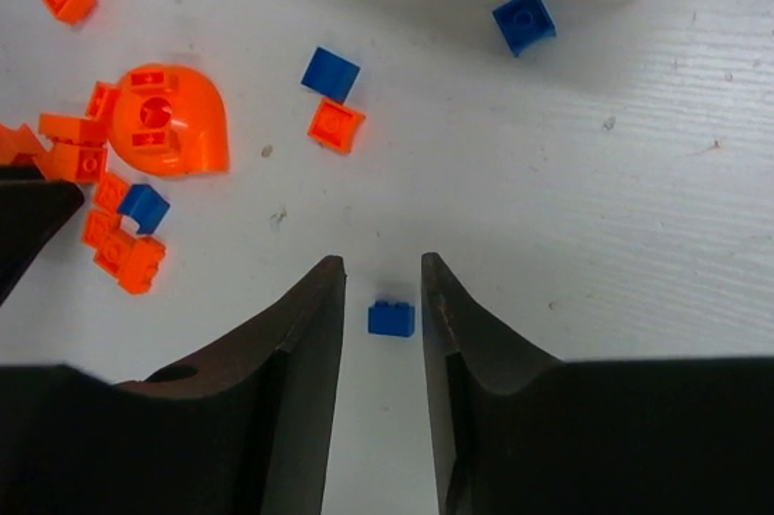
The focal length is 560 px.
Question: Which border of the image, left or right, is nearer to the blue lego at (525, 21)?
Answer: right

Question: If you covered the half of the photo that does show the blue lego at (525, 21), which half would stay visible, left or right?
Answer: left

Question: If I put my fingers on the right side of the square orange brick at (335, 123), from the camera's view, are they between the square orange brick at (335, 123) and the blue brick at (142, 205)?
Answer: no

Question: The arm nudges the blue brick at (142, 205) directly toward the square orange brick at (335, 123). In which image direction does the blue brick at (142, 205) move, right or left?
Answer: right

